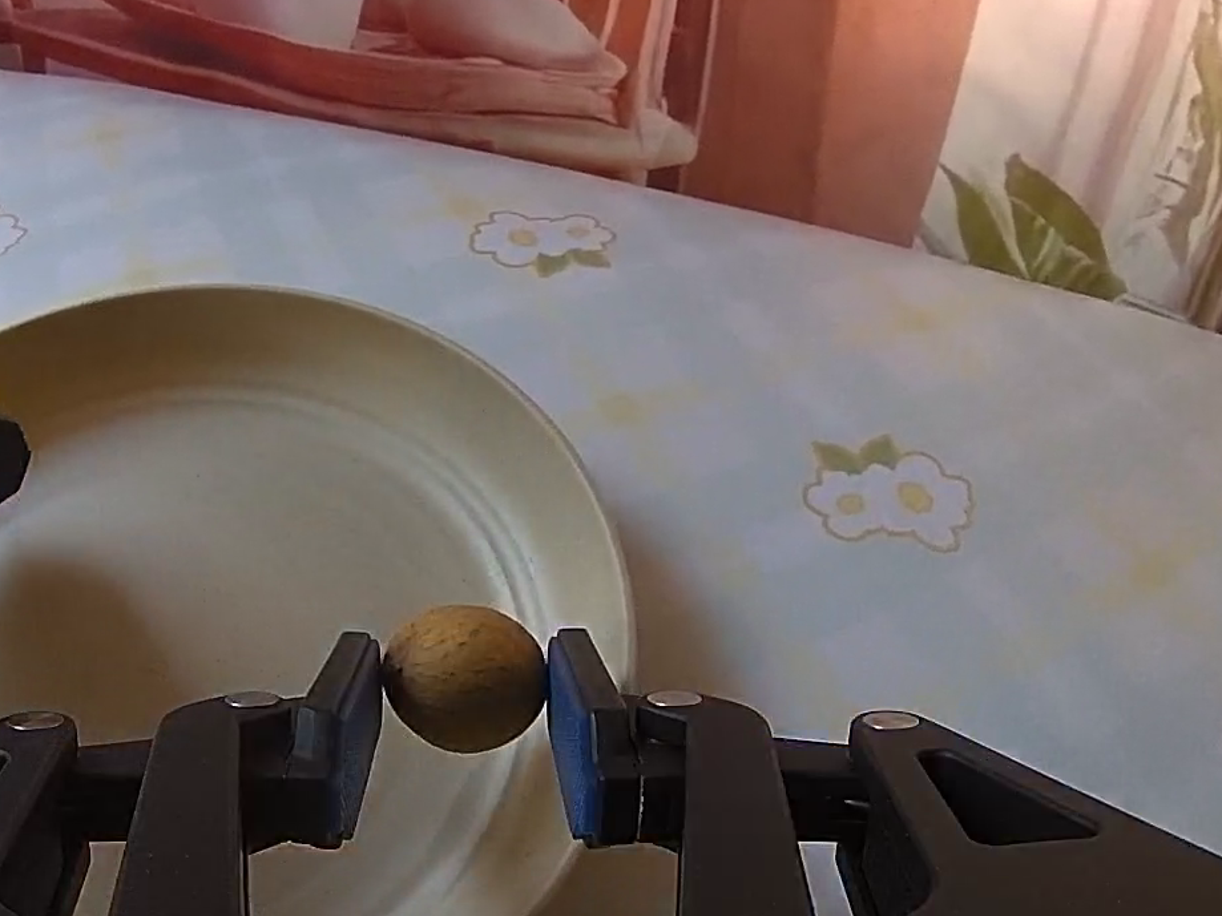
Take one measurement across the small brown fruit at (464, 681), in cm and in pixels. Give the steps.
Physical size ≈ 2.1 cm
Opposite edges: (464, 605), (464, 754)
Apparent size = 754 - 605 = 149 px
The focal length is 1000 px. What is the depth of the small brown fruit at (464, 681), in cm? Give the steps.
Distance from the camera = focal length * physical size / apparent size = 1000 * 2.1 / 149 = 14.1 cm
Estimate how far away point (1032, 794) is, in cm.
7.1
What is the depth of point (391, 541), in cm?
21.4
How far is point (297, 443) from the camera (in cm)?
23.5
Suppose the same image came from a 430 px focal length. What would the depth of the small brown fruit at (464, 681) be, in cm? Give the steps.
Distance from the camera = focal length * physical size / apparent size = 430 * 2.1 / 149 = 6.1 cm
